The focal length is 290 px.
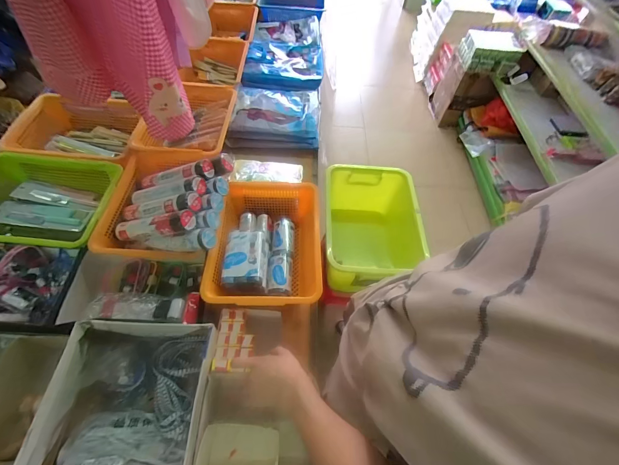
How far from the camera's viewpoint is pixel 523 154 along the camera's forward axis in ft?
6.21

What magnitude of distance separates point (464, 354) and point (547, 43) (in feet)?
6.98

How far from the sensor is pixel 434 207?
190.6cm

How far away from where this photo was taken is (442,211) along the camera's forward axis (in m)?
1.90

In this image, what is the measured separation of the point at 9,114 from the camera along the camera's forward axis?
71.25 inches

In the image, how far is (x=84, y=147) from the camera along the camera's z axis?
3.291 ft

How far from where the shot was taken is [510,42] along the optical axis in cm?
196.8

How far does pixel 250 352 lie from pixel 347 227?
0.99 metres

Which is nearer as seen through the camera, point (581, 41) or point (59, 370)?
point (59, 370)

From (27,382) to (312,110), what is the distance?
3.672 ft

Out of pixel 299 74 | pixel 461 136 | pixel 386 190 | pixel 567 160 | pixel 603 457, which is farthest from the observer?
pixel 461 136

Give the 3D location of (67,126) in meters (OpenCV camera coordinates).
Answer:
(-0.849, -0.371, 1.034)

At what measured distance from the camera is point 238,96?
3.694ft

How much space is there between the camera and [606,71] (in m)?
1.40

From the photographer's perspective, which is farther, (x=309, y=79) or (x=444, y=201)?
(x=444, y=201)

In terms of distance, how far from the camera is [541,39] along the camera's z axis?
1628 mm

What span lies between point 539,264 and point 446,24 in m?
2.70

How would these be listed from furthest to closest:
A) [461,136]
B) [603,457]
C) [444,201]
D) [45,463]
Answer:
[461,136] → [444,201] → [45,463] → [603,457]

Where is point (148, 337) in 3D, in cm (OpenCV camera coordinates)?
(-37.4, 24.4, 68.2)

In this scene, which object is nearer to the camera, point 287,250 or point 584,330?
point 584,330

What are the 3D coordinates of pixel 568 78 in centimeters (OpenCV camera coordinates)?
(133.0, -79.2, 151.4)

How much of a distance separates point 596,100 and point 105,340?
233.2 centimetres

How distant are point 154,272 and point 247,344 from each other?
1.092 feet
